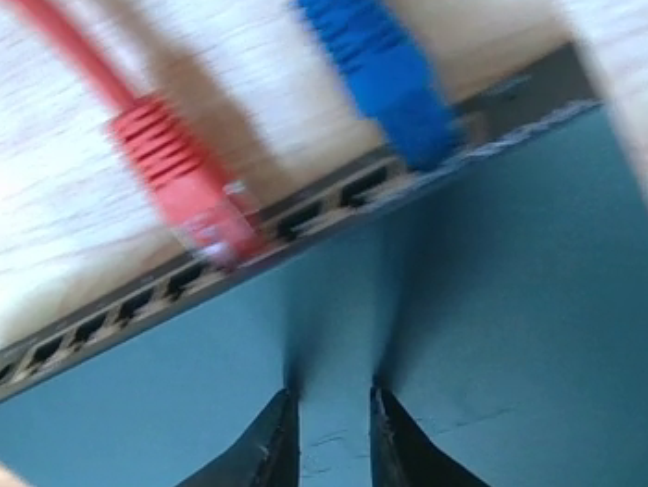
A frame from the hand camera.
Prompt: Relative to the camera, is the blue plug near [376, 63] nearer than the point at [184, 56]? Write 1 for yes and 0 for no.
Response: 1

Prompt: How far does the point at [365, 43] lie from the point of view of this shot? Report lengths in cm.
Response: I'd say 11.1 cm.

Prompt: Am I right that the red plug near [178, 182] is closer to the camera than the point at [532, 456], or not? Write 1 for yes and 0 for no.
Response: 1

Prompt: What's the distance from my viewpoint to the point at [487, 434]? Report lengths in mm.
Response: Roughly 145 mm.

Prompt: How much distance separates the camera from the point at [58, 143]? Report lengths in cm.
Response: The point at [58, 143] sits about 14.5 cm away.

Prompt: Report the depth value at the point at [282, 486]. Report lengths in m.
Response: Estimated at 0.096 m.

